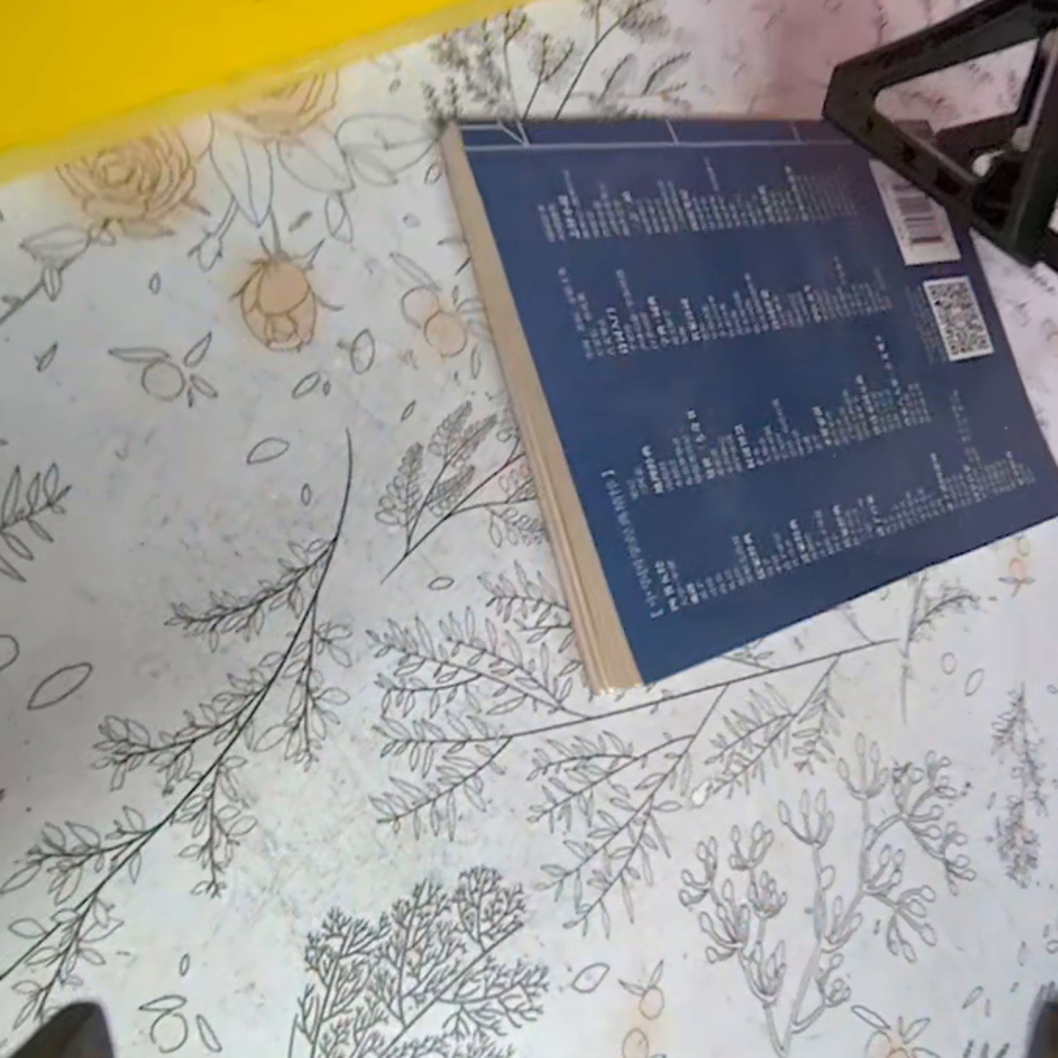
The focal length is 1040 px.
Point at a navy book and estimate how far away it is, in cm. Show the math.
Pixel: (781, 436)
Opposite edges: (701, 123), (834, 606)
Size in pixels = sqrt((834 - 701)**2 + (606 - 123)**2) = 501 px
Actual size ~ 13.1 cm
Distance = focal length * actual size / size in pixels = 1040 * 13.1 / 501 = 27.2 cm
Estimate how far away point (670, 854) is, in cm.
23.8
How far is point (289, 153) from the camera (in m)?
0.231
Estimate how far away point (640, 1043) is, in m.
0.224
